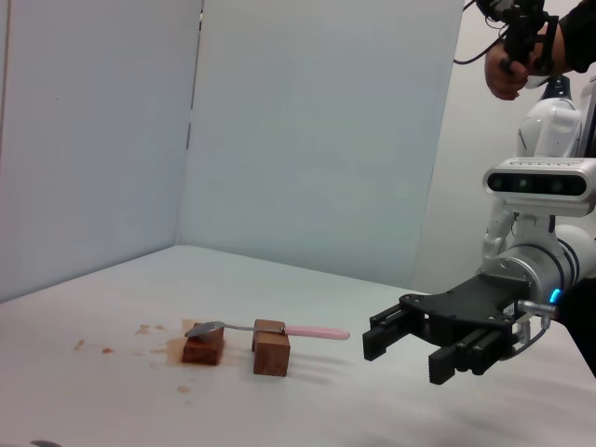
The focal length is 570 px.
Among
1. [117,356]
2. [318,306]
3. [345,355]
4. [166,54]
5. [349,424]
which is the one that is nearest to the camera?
[349,424]

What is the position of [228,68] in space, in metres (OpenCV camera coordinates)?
(-0.104, -0.261, 0.941)

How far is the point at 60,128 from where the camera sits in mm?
635

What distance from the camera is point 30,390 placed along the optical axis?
424 mm

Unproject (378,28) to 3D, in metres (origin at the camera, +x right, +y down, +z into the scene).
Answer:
(0.135, -0.307, 0.887)

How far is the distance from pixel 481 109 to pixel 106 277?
4.682 ft

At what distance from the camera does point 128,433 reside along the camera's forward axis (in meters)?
0.388

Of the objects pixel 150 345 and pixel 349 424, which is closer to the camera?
pixel 349 424

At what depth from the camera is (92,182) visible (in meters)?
0.710

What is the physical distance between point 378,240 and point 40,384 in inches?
23.58

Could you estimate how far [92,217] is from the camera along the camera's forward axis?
0.722 metres

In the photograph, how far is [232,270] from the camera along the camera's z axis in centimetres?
84.8

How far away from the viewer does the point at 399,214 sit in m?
0.915

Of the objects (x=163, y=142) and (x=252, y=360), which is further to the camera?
(x=163, y=142)

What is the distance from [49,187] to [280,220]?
1.336 feet

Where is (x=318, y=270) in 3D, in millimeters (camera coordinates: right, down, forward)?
(44, 75, 948)

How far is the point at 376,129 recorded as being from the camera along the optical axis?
906 millimetres

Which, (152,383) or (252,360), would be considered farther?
(252,360)

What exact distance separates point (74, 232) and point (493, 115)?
1466mm

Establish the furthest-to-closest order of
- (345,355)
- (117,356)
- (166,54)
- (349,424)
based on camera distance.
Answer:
(166,54) → (345,355) → (117,356) → (349,424)

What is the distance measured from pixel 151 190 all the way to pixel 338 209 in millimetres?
299

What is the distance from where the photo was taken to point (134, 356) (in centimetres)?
50.8

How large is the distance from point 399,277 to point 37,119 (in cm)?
58.4
